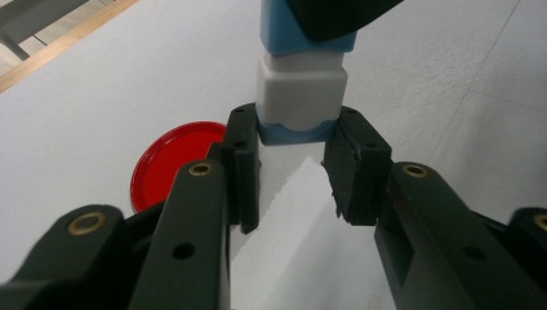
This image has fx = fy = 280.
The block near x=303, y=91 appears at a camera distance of 0.095 metres.
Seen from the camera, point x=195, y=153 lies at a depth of 0.182 metres.
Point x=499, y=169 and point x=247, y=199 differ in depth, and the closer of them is point x=247, y=199.
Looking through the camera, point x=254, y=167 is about 0.084 metres away.
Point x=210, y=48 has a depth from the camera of 0.268 metres.
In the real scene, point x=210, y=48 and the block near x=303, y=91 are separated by 0.203 metres, point to point.
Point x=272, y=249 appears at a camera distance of 0.149 metres.
